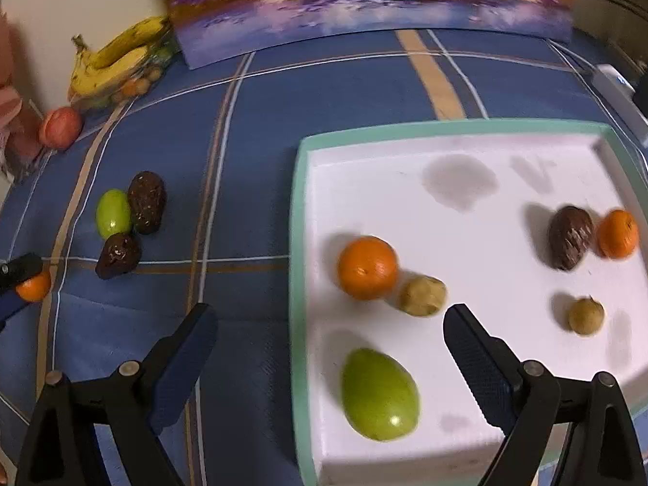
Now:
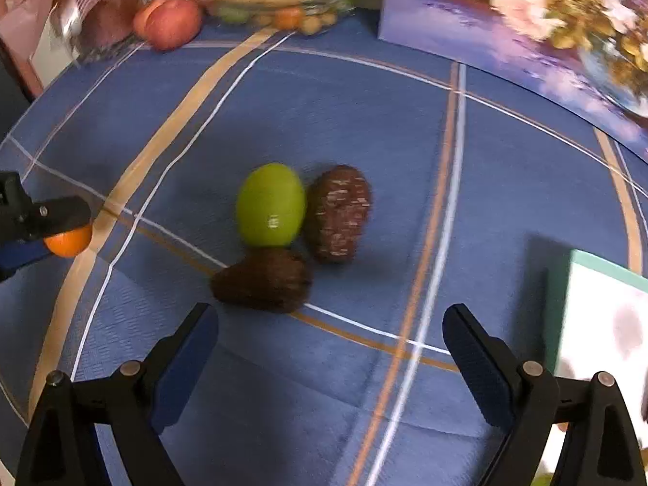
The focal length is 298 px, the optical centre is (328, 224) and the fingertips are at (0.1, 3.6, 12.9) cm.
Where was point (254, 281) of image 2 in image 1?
[106, 257]
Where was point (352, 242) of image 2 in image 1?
[152, 215]
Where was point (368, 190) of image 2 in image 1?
[156, 180]
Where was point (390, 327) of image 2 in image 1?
[187, 256]
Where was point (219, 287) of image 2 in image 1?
[99, 273]
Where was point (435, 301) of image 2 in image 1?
[212, 229]
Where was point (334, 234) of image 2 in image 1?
[139, 214]
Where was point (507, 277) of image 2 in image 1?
[269, 189]
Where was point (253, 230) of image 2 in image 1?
[105, 231]
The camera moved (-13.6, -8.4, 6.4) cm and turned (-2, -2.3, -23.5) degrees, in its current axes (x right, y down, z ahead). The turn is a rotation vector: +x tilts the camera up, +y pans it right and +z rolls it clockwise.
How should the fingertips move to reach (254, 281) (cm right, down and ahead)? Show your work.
In image 1: (106, 257)
Lens distortion: too large to triangulate
Depth by eye ≈ 14.2 cm
Right of the camera = (x - centre x) · depth / focal length = (254 - 328) · 14.2 / 298 = -3.5 cm
Down from the camera = (y - centre y) · depth / focal length = (281 - 224) · 14.2 / 298 = 2.7 cm
Offset = (right, down, depth) - fingertips = (-3.5, 2.7, 14.2) - (0.1, 3.6, 12.9) = (-3.6, -0.9, 1.3) cm
If I closed now, would that point be between the fingertips? maybe
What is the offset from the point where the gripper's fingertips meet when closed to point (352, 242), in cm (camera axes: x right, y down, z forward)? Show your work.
In image 1: (152, 215)
Lens distortion: too large to triangulate
Depth by eye ≈ 16.2 cm
Right of the camera = (x - centre x) · depth / focal length = (352 - 328) · 16.2 / 298 = 1.3 cm
Down from the camera = (y - centre y) · depth / focal length = (242 - 224) · 16.2 / 298 = 1.0 cm
Offset = (right, down, depth) - fingertips = (1.3, 1.0, 16.2) - (0.1, 3.6, 12.9) = (1.2, -2.6, 3.3) cm
If I closed now, would that point be between the fingertips? no
